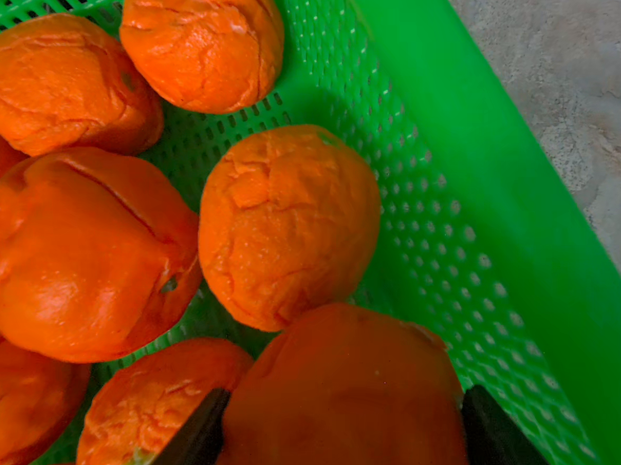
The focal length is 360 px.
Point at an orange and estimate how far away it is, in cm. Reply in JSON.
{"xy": [203, 23], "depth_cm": 13.6}
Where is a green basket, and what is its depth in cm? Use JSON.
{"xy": [492, 265], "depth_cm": 8.9}
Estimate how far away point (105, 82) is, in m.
0.14
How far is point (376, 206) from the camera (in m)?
0.12
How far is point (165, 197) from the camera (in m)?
0.13
